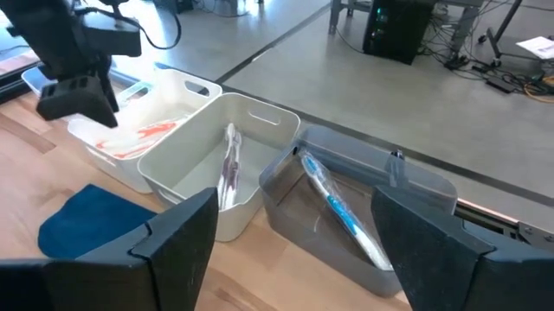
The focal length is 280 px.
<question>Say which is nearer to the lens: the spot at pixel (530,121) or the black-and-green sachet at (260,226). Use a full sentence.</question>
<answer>This photo doesn't show any black-and-green sachet.</answer>
<question>Point to a white bin.</question>
<answer>(173,103)</answer>
<question>Find the blue toothbrush. Give the pixel, then the depth in meters.</question>
<answer>(337,207), 0.35 meters</answer>
